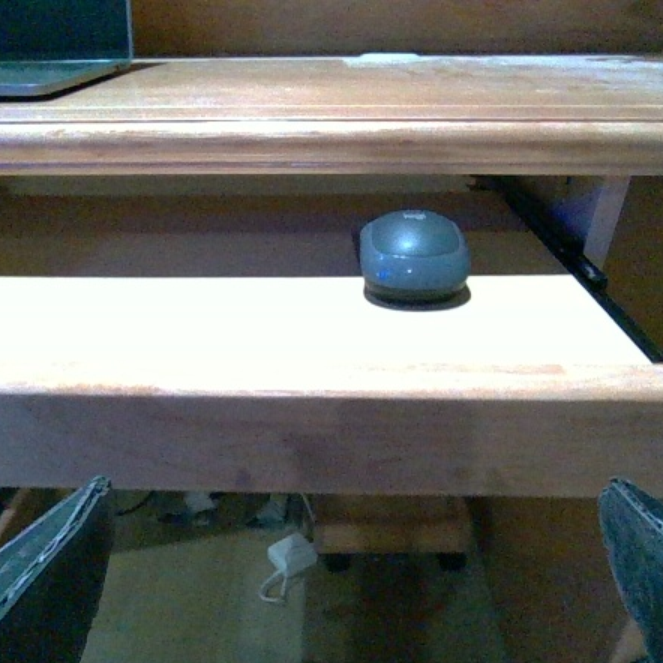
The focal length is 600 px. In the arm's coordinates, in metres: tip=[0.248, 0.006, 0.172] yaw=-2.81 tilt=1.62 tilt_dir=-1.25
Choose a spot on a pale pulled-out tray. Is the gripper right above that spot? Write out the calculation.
Pale pulled-out tray: pixel (125, 321)
Going straight down, the gripper lands: below the image
Offset right in the image ≈ -0.095 m
Offset up in the image ≈ 0.190 m
Image right, in the arm's axes = (cos(yaw), sin(yaw)) = (cos(-2.81), sin(-2.81)) = (-0.946, -0.326)
Image up, in the arm's axes = (-sin(yaw), cos(yaw)) = (0.326, -0.946)
Move = offset right · image right + offset up · image up = -0.095 · (-0.946, -0.326) + 0.190 · (0.326, -0.946) = (0.152, -0.149) m
New position = tip + move = (0.248, 0.006) + (0.152, -0.149) = (0.400, -0.143) m
Length of the move = √(0.152² + (-0.149)²) = 0.213 m
Lined up (within 0.02 m)? 0.213 ≥ 0.02, so no
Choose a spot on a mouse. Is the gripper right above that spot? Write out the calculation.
Mouse: pixel (416, 255)
Going straight down, the gripper lands: below the image
Offset right in the image ≈ 0.047 m
Offset up in the image ≈ 0.202 m
Image right, in the arm's axes = (cos(yaw), sin(yaw)) = (cos(-2.81), sin(-2.81)) = (-0.946, -0.326)
Image up, in the arm's axes = (-sin(yaw), cos(yaw)) = (0.326, -0.946)
Move = offset right · image right + offset up · image up = 0.047 · (-0.946, -0.326) + 0.202 · (0.326, -0.946) = (0.021, -0.206) m
New position = tip + move = (0.248, 0.006) + (0.021, -0.206) = (0.269, -0.200) m
Length of the move = √(0.021² + (-0.206)²) = 0.207 m
Lined up (within 0.02 m)? 0.207 ≥ 0.02, so no
